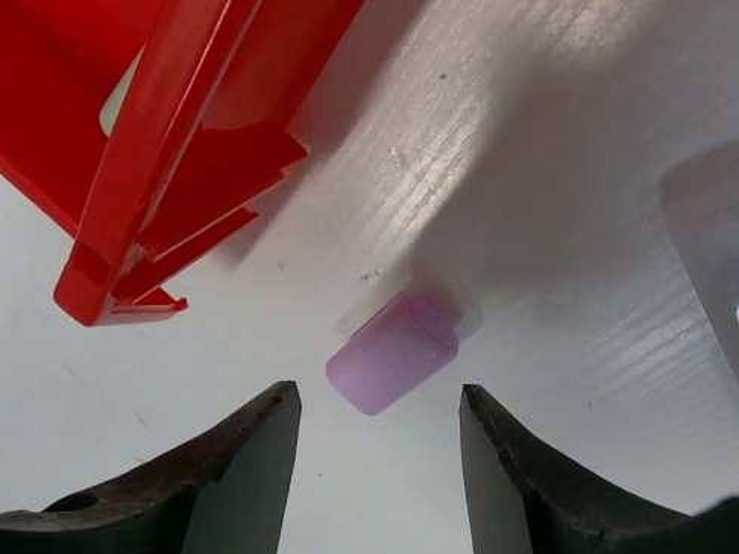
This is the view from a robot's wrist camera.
- the pale purple cap width across: 0.02 m.
- the pale purple cap depth value: 0.17 m.
